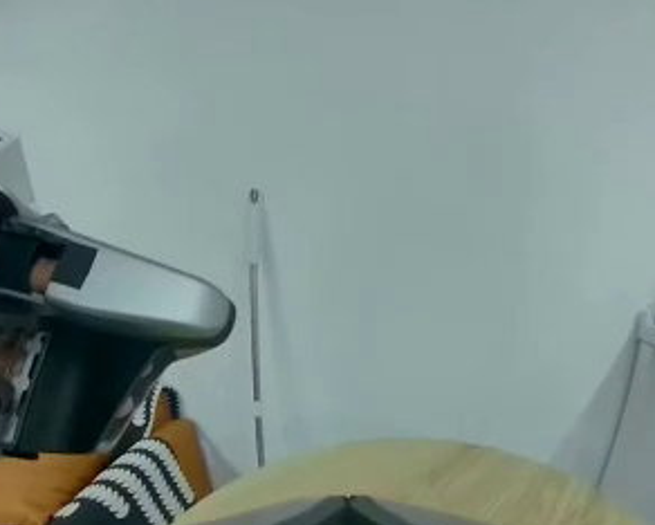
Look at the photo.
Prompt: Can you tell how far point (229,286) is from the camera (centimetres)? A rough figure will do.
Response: Estimated at 82 centimetres.

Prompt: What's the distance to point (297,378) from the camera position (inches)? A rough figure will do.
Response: It's roughly 32 inches from the lens.

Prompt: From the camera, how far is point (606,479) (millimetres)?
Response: About 667 millimetres from the camera.

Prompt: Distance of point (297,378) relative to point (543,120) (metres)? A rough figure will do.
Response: It's about 0.85 metres.

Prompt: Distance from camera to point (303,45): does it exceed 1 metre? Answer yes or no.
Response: no

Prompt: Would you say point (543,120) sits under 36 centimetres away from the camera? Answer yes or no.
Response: no

